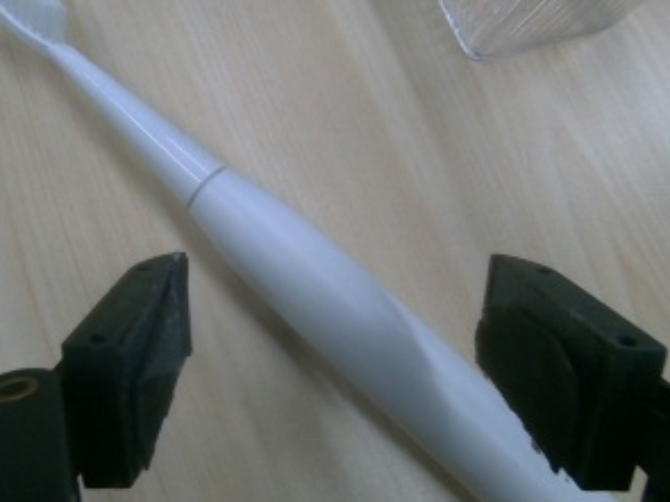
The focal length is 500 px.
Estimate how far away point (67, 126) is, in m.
0.143
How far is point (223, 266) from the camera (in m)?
0.143
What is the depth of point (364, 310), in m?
0.126
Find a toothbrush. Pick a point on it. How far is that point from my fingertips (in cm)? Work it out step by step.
Where the fingertips would meet: at (328, 280), depth ≈ 11.2 cm
Toothbrush: at (384, 350), depth ≈ 12.6 cm
Forward = object depth - fingertip depth = 12.6 - 11.2 = 1.4 cm
Right of the fingertips ≈ 1.5 cm
Down from the fingertips ≈ 1.9 cm
Straight-line distance = √(forward² + right² + down²) = √(1.4² + 1.5² + 1.9²) = 2.8 cm
